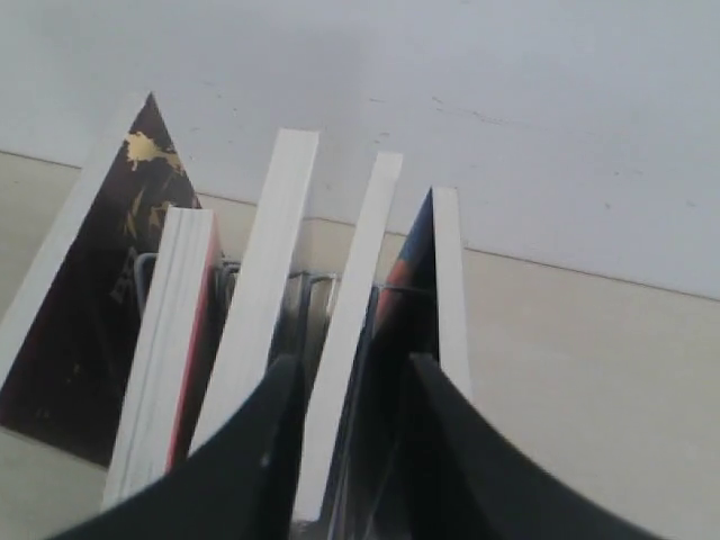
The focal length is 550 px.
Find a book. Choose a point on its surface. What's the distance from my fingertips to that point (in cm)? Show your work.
Where the fingertips would meet: at (355, 394), depth ≈ 12.0 cm
Book: at (71, 323), depth ≈ 21.8 cm
Ahead = object depth − fingertip depth = 21.8 − 12.0 = 9.8 cm
Right of the fingertips ≈ -11.1 cm
Down from the fingertips ≈ -0.2 cm
Distance = √(ahead² + right² + down²) = √(9.8² + (-11.1)² + (-0.2)²) = 14.8 cm
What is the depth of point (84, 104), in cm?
40.5
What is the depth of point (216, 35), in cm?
32.5
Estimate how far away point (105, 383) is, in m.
0.248
